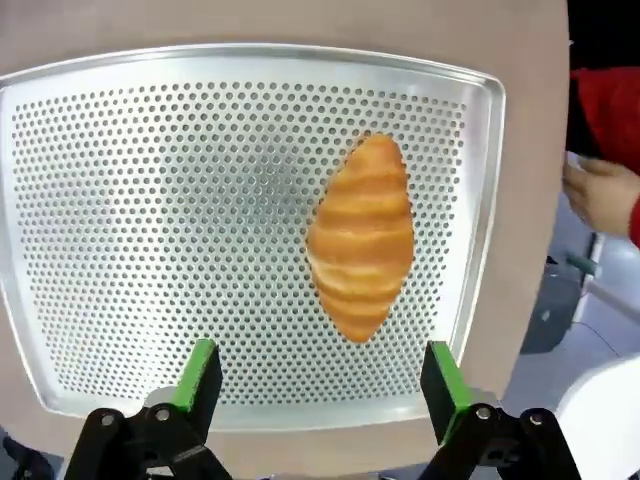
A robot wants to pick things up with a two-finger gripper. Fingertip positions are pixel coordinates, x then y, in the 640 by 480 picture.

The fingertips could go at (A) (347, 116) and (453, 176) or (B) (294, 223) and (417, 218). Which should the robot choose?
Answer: B

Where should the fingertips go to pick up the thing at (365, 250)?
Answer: [[294, 223], [419, 243]]

